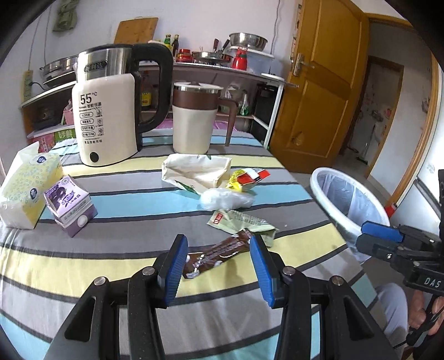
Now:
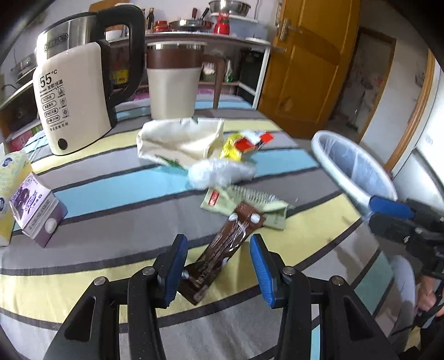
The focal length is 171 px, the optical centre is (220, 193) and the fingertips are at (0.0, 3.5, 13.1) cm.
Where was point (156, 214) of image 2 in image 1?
[172, 225]
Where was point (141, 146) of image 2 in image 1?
[165, 172]
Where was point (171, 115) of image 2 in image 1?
[190, 149]
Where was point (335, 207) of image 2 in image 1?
[320, 234]
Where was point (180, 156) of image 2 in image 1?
[195, 184]
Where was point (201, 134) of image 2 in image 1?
[212, 168]
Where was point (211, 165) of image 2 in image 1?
[218, 193]
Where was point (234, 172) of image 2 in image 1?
[235, 200]
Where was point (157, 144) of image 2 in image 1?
[178, 172]
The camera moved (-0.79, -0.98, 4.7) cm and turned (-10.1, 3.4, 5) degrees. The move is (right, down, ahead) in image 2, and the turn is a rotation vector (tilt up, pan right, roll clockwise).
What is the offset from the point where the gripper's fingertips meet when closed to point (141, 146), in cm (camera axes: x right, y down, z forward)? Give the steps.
In image 1: (165, 172)
Lens distortion: too large to triangulate
Depth ≈ 15.7 cm
Right of the camera ≈ -8.0 cm
Down from the camera ≈ -4.8 cm
From the fingertips = (right, down, depth) - fingertips = (-8.0, -4.8, 15.7) - (0.0, 3.5, 13.1) = (-8.0, -8.3, 2.6) cm
Between the fingers? no
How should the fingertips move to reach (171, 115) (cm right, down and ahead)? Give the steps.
In image 1: (190, 149)
Lens distortion: too large to triangulate
Depth ≈ 23.5 cm
Right of the camera ≈ -7.5 cm
Down from the camera ≈ -12.0 cm
From the fingertips = (right, down, depth) - fingertips = (-7.5, -12.0, 23.5) - (0.0, 3.5, 13.1) = (-7.5, -15.5, 10.4) cm
Between the fingers? no
